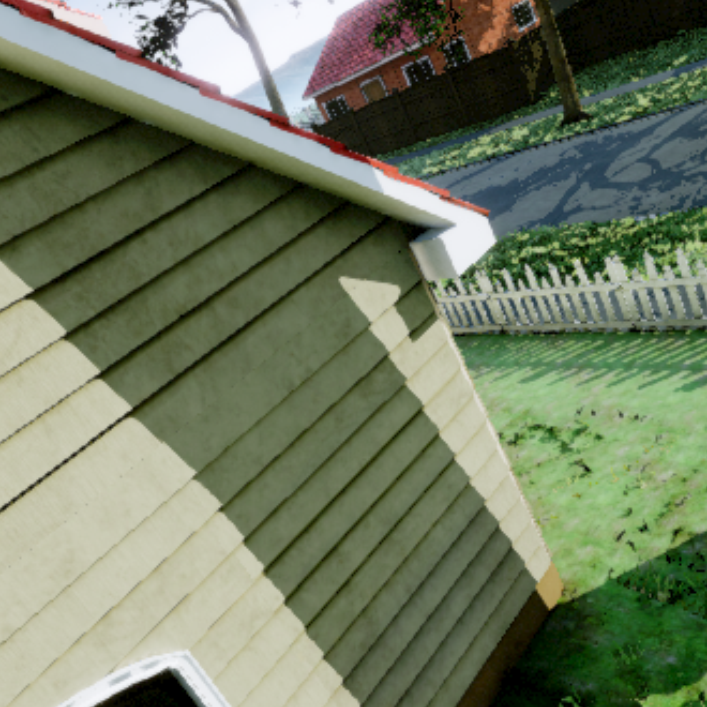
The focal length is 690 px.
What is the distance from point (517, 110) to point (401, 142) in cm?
636

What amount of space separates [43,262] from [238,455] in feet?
4.80

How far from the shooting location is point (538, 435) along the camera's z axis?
808cm

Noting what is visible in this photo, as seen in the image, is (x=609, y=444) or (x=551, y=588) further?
(x=609, y=444)

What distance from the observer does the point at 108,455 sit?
3.42m

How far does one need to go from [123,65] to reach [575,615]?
5192 mm

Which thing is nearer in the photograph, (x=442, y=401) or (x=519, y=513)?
(x=442, y=401)

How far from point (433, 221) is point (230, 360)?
1.74m

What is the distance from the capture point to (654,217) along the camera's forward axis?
12659 mm

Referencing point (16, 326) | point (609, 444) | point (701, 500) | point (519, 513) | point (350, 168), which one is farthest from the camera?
point (609, 444)

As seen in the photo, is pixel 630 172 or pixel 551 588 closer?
pixel 551 588

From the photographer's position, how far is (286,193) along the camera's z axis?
4106 millimetres

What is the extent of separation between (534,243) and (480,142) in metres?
12.6

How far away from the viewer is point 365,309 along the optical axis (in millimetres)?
4477

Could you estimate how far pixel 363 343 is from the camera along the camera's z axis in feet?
14.7

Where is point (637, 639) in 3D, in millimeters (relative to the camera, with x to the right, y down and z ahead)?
(2138, 2149, 5266)

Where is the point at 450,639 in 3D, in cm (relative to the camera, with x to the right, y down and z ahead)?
(71, 207, 503)

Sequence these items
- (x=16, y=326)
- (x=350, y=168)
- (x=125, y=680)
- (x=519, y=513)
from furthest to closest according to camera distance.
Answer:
(x=519, y=513)
(x=350, y=168)
(x=125, y=680)
(x=16, y=326)

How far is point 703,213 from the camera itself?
11.8 metres

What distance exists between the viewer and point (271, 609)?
4.01 meters

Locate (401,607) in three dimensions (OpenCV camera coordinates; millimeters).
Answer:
(327, 1724, 4712)

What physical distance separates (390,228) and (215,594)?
2.56 m

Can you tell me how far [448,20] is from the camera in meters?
35.7
